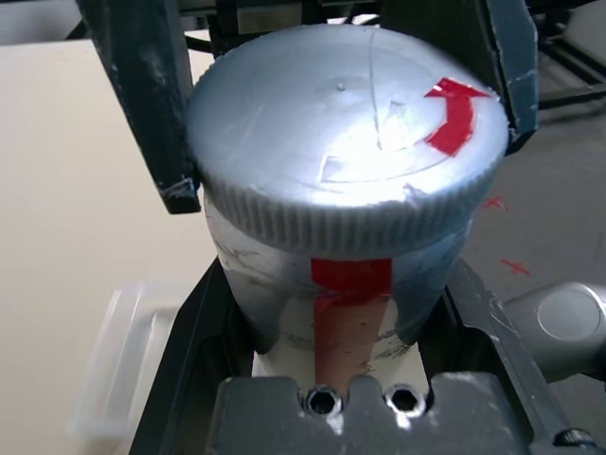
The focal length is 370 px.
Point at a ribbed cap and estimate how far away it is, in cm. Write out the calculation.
Position in the image: (346, 142)
Edges: (190, 141), (507, 141)
Apparent size = 507 - 190 = 317 px
True size ~ 5.3 cm
Distance from the camera = focal length * true size / apparent size = 370 * 5.3 / 317 = 6.2 cm
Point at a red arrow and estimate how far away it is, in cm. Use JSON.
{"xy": [451, 136], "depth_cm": 5.9}
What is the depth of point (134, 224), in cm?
34.0
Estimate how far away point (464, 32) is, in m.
0.077
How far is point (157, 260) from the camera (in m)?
0.313
